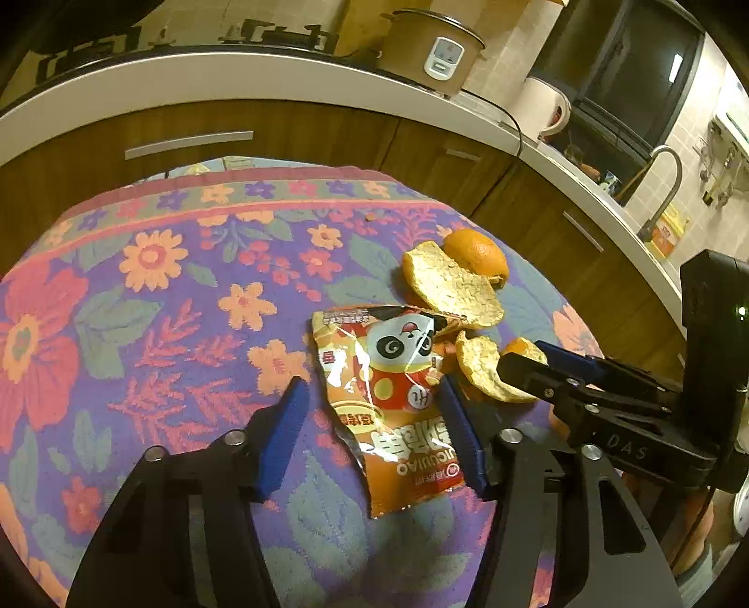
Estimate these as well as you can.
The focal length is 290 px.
| the leaf at column 375, row 258 width across | 3.8cm |
| the floral cloth-the leaf at column 375, row 258 closer to camera | the floral cloth |
| the leaf at column 375, row 258 distance from the floral cloth at column 157, row 317 | 14.7cm |
